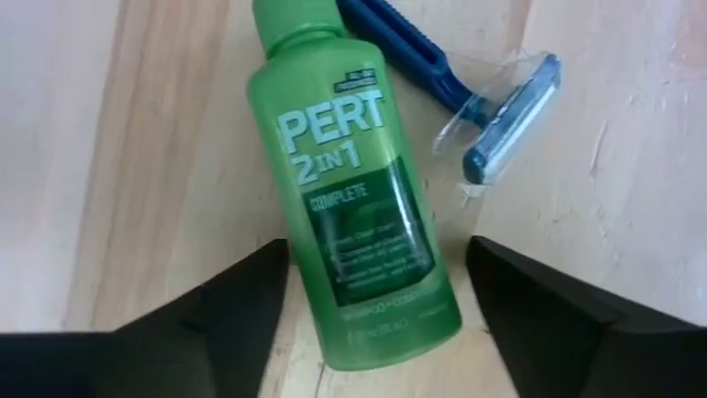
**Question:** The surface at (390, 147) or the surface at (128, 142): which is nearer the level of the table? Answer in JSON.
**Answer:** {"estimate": "surface at (128, 142)"}

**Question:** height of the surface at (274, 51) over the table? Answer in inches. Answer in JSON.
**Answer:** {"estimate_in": 0.8}

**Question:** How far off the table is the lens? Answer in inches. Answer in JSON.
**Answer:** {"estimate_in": 4.2}

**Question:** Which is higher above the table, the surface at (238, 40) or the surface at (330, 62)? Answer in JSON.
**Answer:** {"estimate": "surface at (330, 62)"}

